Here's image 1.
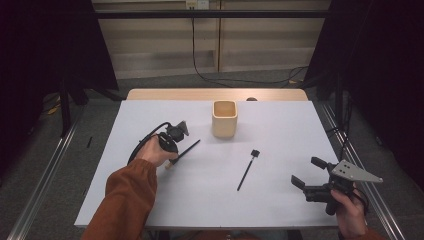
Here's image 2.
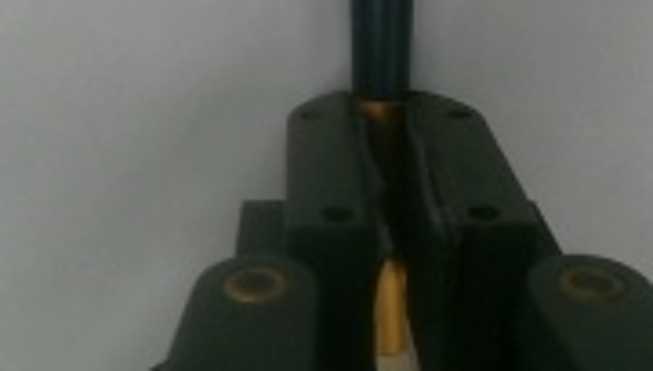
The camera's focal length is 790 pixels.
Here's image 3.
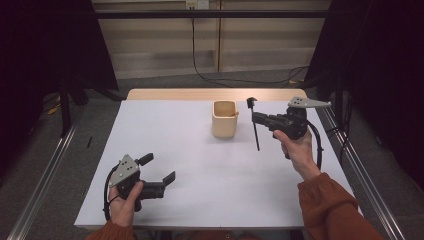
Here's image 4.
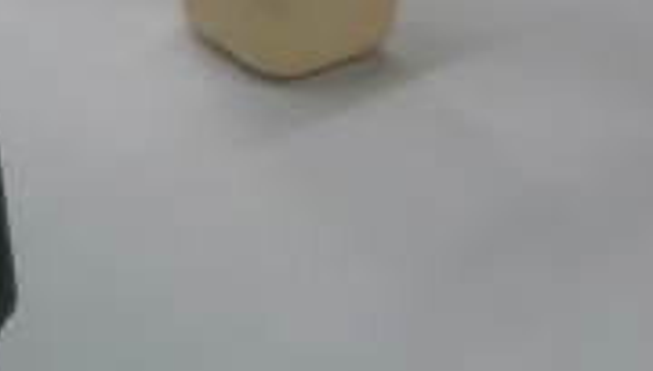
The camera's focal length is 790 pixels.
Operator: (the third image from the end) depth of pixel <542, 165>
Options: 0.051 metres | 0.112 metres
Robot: 0.112 metres
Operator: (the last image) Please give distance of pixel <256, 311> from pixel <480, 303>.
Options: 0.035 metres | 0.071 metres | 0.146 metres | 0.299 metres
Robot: 0.071 metres
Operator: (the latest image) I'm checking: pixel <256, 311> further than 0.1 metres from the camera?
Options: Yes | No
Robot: Yes
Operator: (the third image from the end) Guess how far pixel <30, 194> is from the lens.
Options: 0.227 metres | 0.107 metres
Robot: 0.107 metres
